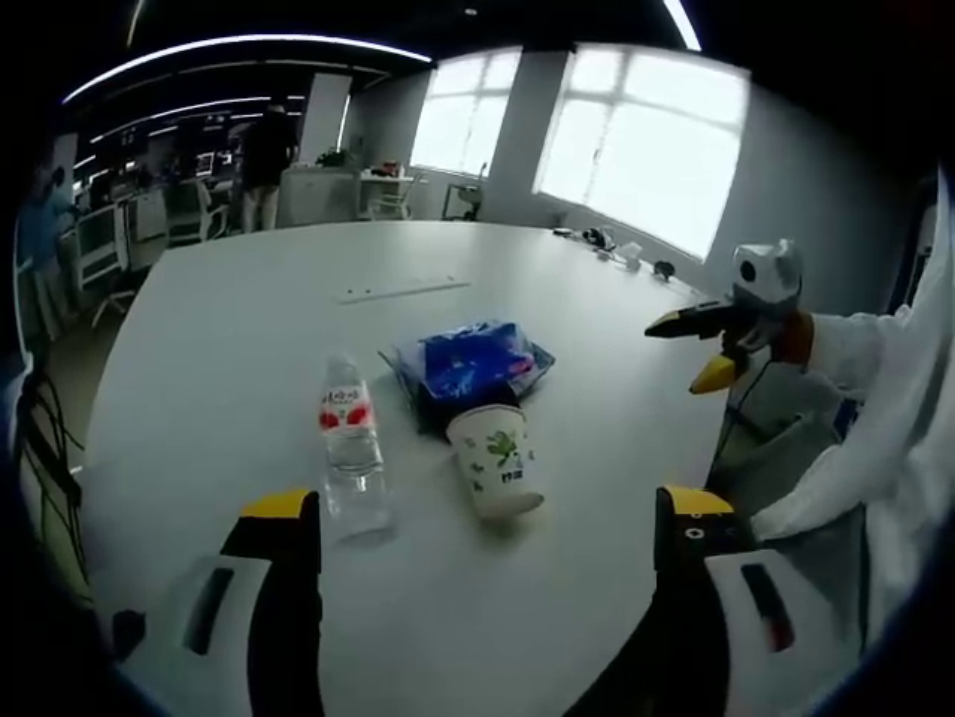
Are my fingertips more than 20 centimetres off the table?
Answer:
Nope.
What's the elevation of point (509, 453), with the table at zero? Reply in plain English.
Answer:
It's 5.9 centimetres up.
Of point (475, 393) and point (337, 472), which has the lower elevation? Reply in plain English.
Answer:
It's point (337, 472).
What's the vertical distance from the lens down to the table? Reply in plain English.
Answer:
The camera is at 24.3 centimetres.
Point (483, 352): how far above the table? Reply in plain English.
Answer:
It's 4.9 centimetres up.
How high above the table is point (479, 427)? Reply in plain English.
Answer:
Its height is 5.9 centimetres.
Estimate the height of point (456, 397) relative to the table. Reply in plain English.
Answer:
Its height is 3.7 centimetres.
